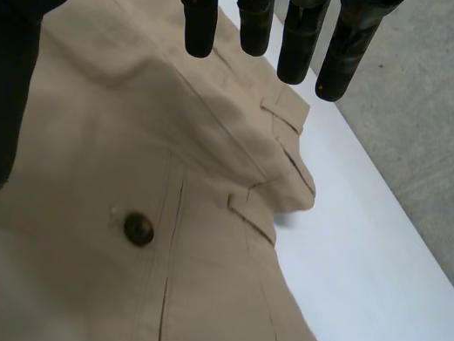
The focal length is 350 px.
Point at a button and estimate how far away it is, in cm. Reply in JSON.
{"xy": [138, 231], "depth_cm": 20.2}
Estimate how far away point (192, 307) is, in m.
0.193
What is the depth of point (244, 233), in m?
0.252
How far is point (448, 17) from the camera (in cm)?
53.9
